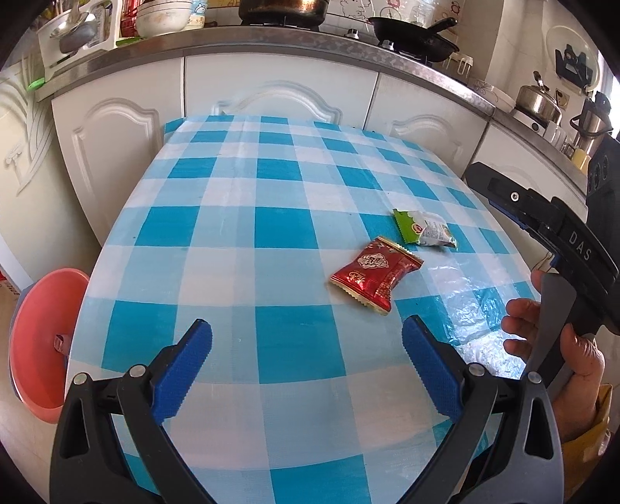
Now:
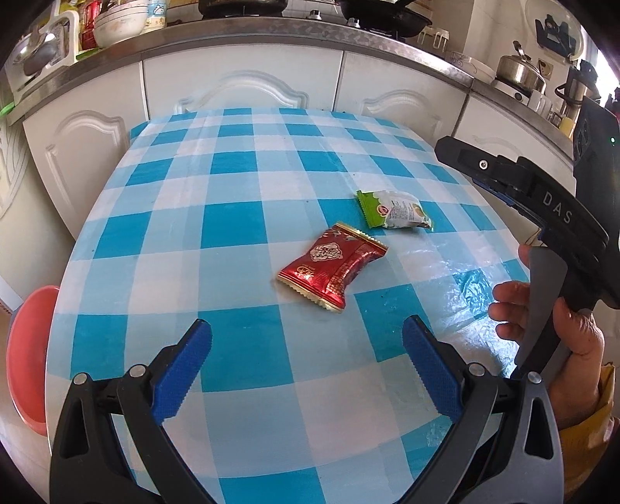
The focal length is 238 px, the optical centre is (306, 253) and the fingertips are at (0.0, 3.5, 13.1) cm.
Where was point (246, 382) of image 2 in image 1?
[302, 374]
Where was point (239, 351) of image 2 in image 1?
[295, 346]
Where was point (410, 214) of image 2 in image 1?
[440, 234]
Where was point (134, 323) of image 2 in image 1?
[185, 314]
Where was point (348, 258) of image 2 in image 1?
[394, 268]
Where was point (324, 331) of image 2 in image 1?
[372, 331]
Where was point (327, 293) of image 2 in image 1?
[376, 297]
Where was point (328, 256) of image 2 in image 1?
[376, 265]
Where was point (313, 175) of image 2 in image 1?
[353, 190]
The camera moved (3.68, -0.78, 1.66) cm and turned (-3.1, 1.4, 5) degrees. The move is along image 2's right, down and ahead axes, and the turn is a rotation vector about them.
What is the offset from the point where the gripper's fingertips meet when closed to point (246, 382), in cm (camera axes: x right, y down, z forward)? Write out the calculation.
In image 1: (302, 374)
Lens distortion: too large to triangulate
Estimated depth ≈ 12.5 cm
Right of the camera ≈ -3.6 cm
Down from the camera ≈ 7.8 cm
From the fingertips = (right, down, depth) - fingertips = (-3.6, 7.8, 12.5) - (0.0, 3.5, 13.1) = (-3.6, 4.3, -0.6) cm
Between the fingers? no
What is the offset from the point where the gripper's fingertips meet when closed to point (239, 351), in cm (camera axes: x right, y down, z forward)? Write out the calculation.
In image 1: (295, 346)
Lens distortion: too large to triangulate
Estimated depth ≈ 13.6 cm
Right of the camera ≈ -4.2 cm
Down from the camera ≈ 6.2 cm
From the fingertips = (right, down, depth) - fingertips = (-4.2, 6.2, 13.6) - (0.0, 3.5, 13.1) = (-4.2, 2.7, 0.5) cm
Between the fingers? no
